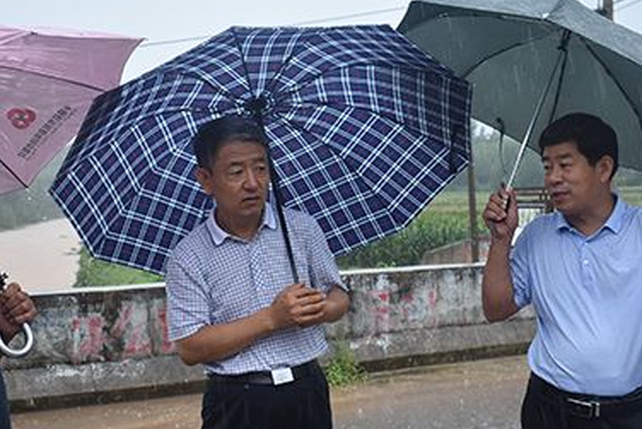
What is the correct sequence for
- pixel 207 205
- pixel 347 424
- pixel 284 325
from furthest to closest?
1. pixel 347 424
2. pixel 207 205
3. pixel 284 325

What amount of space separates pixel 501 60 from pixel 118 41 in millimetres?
1357

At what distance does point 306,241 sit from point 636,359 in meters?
1.06

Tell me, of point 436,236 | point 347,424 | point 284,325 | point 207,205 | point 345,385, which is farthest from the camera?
point 436,236

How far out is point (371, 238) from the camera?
3071 mm

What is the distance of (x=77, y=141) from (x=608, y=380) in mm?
1883

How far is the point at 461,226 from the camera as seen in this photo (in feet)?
80.7

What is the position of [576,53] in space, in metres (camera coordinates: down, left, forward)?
(-0.54, -0.87, 2.96)

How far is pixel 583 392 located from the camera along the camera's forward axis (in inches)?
103

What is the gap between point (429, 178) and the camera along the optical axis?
315cm

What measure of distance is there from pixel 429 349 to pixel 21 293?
19.2 ft

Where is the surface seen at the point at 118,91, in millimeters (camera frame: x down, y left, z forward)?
(-397, 653, 2860)

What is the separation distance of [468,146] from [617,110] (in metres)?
0.53

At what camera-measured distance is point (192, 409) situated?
21.6ft

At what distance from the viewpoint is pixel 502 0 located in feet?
8.72

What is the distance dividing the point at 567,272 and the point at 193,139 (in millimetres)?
1273

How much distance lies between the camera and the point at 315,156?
3.07 meters

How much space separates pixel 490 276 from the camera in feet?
9.31

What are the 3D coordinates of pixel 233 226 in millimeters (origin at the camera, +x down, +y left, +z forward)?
(37, 267, 2666)

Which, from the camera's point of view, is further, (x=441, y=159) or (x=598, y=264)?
(x=441, y=159)

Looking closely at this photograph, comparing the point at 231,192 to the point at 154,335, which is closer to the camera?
the point at 231,192

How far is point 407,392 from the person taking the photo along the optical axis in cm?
692

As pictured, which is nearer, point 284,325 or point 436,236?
point 284,325
